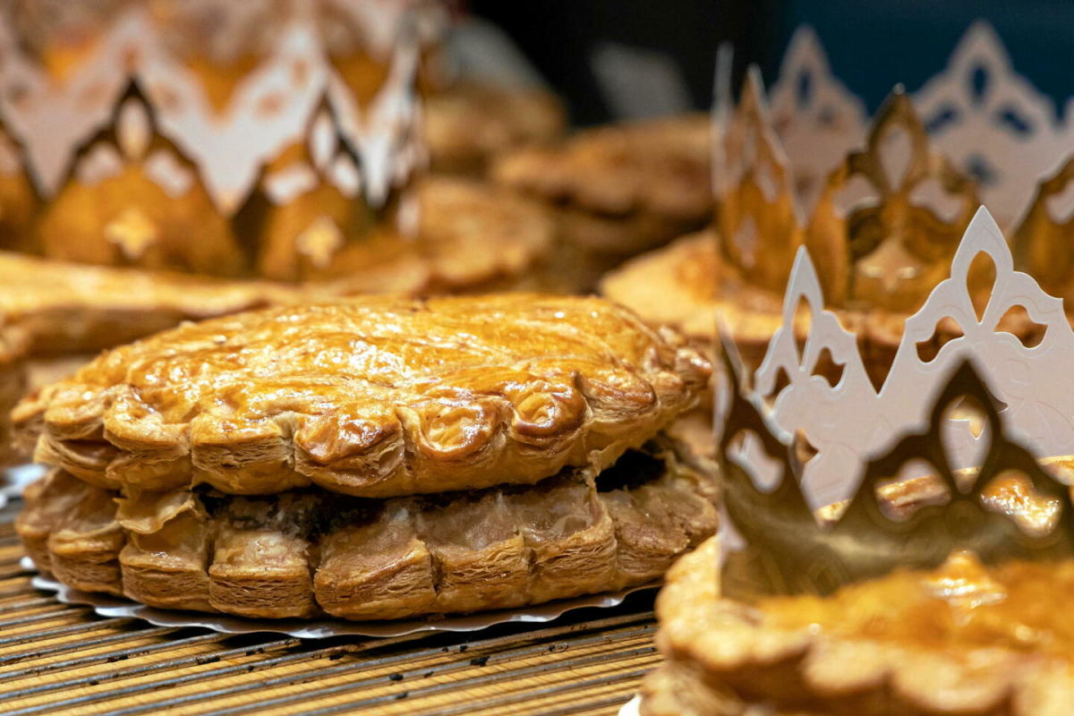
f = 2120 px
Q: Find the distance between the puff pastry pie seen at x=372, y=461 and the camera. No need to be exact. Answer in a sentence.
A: The camera is separated from the puff pastry pie seen at x=372, y=461 by 740 mm.
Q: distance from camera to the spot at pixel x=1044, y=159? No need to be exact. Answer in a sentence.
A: Measured from the camera, the spot at pixel x=1044, y=159 is 1109 mm away.
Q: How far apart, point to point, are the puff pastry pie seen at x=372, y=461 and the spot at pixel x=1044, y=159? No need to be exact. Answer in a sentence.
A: The Euclidean distance from the puff pastry pie seen at x=372, y=461 to the spot at pixel x=1044, y=159 measures 509 mm.
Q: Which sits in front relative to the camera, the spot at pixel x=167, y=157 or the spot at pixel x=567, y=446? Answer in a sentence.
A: Of the spot at pixel x=167, y=157 and the spot at pixel x=567, y=446, the one in front from the camera's view is the spot at pixel x=567, y=446.
